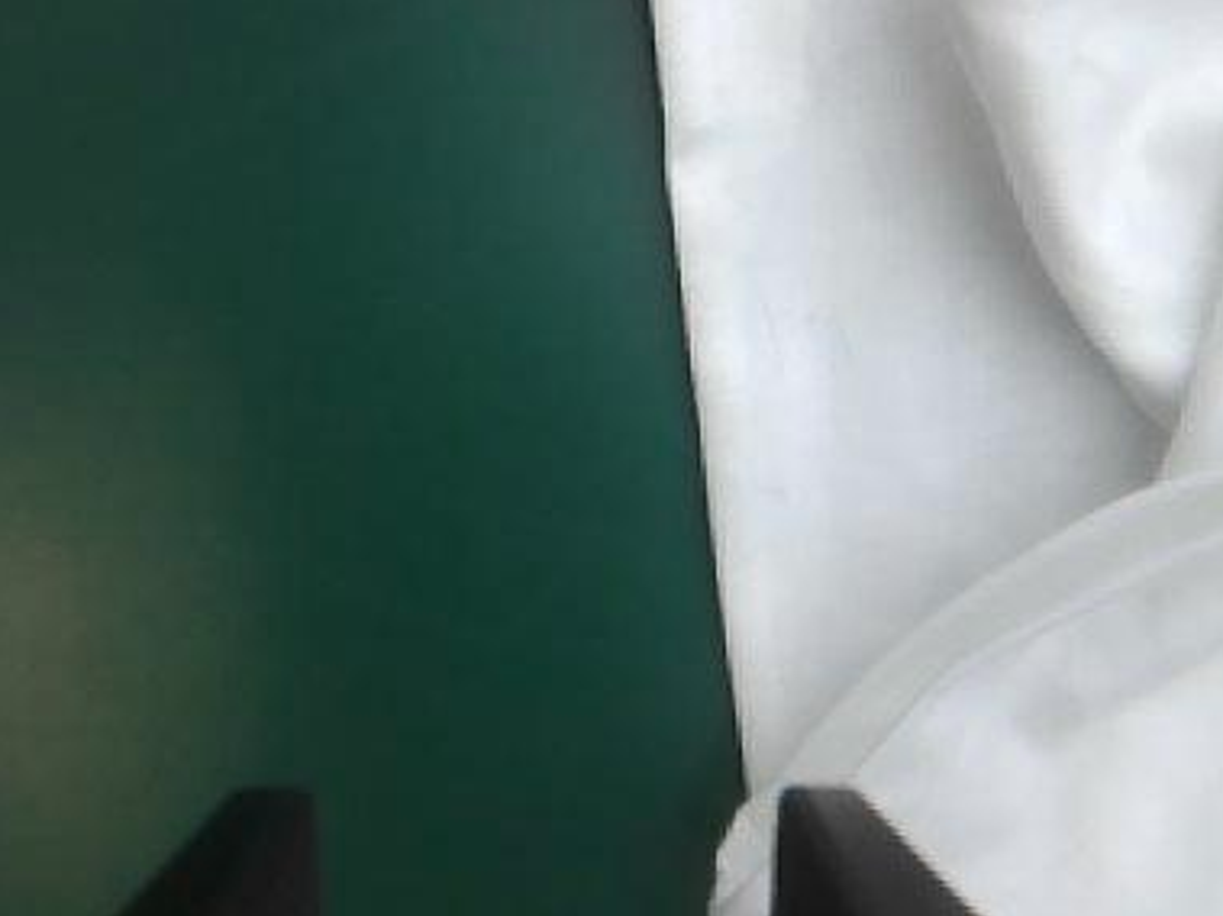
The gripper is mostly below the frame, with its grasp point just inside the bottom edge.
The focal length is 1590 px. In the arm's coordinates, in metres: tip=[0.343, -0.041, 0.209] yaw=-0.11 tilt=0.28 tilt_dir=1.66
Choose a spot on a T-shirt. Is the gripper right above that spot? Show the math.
T-shirt: pixel (1137, 430)
Going straight down, the gripper lands at: (595, 610)
Error right in the picture ≈ 0.081 m
Error up in the picture ≈ 0.026 m
Picture right, in the arm's axes = (cos(yaw), sin(yaw)) = (cos(-0.11), sin(-0.11)) = (0.994, -0.110)
Picture up, in the arm's axes = (-sin(yaw), cos(yaw)) = (0.110, 0.994)
Move = error right × picture right + error up × picture up = 0.081 × (0.994, -0.110) + 0.026 × (0.110, 0.994) = (0.083, 0.017) m
Goal = tip + move = (0.343, -0.041) + (0.083, 0.017) = (0.426, -0.024) m
Distance to move = √(0.083² + 0.017²) = 0.085 m
Lined up (within 0.02 m)? 0.085 ≥ 0.02, so no
